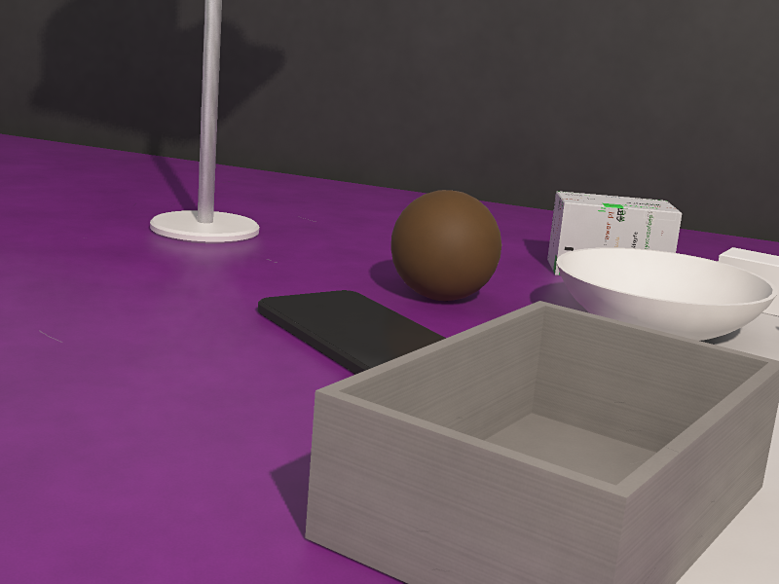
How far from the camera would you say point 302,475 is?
1.438 ft

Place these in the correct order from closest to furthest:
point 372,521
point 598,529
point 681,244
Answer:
point 598,529
point 372,521
point 681,244

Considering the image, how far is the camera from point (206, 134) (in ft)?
2.675

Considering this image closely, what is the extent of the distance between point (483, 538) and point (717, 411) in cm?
10.4

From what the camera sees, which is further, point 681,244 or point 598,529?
point 681,244

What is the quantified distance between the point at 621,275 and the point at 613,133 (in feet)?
1.144

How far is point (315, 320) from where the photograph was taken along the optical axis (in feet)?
2.016

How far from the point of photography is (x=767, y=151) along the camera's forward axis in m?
1.005

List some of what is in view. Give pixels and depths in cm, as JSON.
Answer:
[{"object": "phone", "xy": [348, 327], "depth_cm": 60.7}, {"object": "box", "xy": [611, 224], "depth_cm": 78.7}]

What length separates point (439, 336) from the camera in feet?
1.988

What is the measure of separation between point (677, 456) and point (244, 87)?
888 millimetres

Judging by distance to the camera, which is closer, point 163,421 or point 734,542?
point 734,542

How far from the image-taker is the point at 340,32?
1104mm

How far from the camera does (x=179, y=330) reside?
603mm

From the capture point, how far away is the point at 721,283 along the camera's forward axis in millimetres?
714

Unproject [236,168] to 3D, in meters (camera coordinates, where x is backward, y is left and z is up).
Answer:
(-1.131, 0.162, 0.130)

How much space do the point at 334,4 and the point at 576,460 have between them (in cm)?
74.7

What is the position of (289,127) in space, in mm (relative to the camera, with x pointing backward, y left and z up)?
(-1146, 107, 176)
